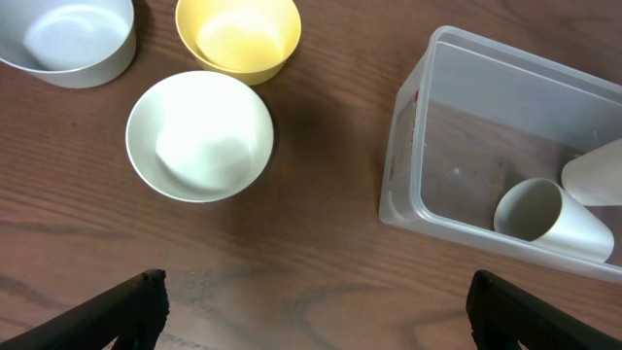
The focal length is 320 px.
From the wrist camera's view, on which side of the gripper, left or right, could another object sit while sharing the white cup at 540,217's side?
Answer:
right
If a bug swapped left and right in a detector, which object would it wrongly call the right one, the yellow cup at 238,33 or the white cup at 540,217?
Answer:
the yellow cup
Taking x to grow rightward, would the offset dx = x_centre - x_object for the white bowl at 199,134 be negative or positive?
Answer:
positive
